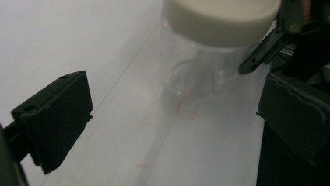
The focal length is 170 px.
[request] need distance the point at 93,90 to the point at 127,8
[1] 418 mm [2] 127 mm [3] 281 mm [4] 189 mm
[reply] [4] 189 mm
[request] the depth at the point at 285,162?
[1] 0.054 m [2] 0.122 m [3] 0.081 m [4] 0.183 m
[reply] [4] 0.183 m
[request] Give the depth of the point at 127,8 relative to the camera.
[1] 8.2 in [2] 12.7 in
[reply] [2] 12.7 in
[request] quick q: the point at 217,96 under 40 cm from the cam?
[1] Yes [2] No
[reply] [1] Yes
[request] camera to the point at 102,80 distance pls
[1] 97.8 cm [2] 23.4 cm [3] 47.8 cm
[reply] [2] 23.4 cm
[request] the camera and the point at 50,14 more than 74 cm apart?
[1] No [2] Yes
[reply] [1] No
